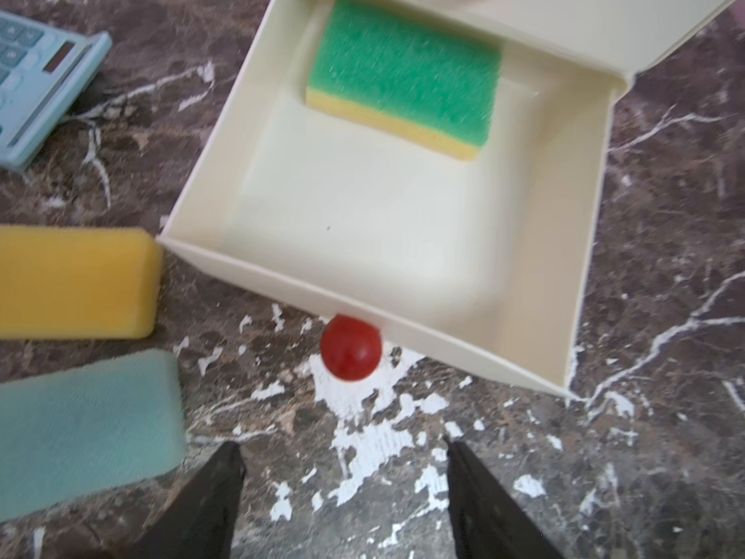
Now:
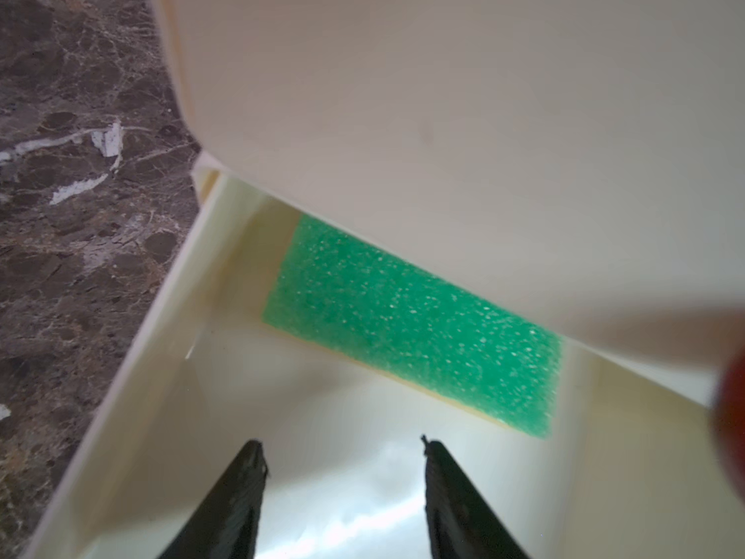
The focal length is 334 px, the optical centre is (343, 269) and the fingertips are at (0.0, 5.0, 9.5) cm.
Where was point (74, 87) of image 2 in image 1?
[183, 45]
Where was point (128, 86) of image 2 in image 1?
[213, 41]
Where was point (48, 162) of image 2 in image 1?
[175, 88]
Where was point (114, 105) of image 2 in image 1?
[206, 52]
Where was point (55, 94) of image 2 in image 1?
[173, 51]
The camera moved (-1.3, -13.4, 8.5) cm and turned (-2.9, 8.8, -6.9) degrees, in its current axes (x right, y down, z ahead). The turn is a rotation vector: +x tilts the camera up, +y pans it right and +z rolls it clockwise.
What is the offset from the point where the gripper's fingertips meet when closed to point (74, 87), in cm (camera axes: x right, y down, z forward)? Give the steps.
Match in image 1: (183, 45)
Lens distortion: small, but non-square pixels can throw off triangulation
Estimated depth ≈ 19.6 cm
Right of the camera ≈ -15.8 cm
Down from the camera ≈ -10.1 cm
Offset = (right, down, depth) - fingertips = (-15.8, -10.1, 19.6) - (0.0, 5.0, 9.5) = (-15.8, -15.1, 10.1) cm
Is that point where the fingertips would close? no
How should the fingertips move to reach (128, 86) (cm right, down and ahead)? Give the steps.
Match in image 1: (213, 41)
Lens distortion: small, but non-square pixels can throw off triangulation
Estimated depth ≈ 20.6 cm
Right of the camera ≈ -13.2 cm
Down from the camera ≈ -10.6 cm
Offset = (right, down, depth) - fingertips = (-13.2, -10.6, 20.6) - (0.0, 5.0, 9.5) = (-13.2, -15.6, 11.1) cm
Is that point where the fingertips would close? no
